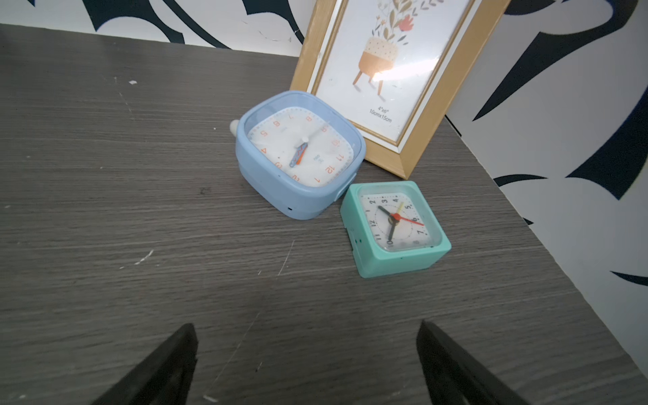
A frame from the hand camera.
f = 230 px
Operator: Distance the end effector must still advance to draw even with the blue clock at (298,154)?
(A) 111 mm (B) 220 mm (C) 56 mm
Robot: A
Operator: Should you shift left or right to be lined up with the teal clock at (396,227)?
(A) left (B) right
Robot: B
Operator: Distance from the jaw tips to the teal clock at (396,227) along the approach axis?
(A) 36 mm (B) 74 mm
Robot: B
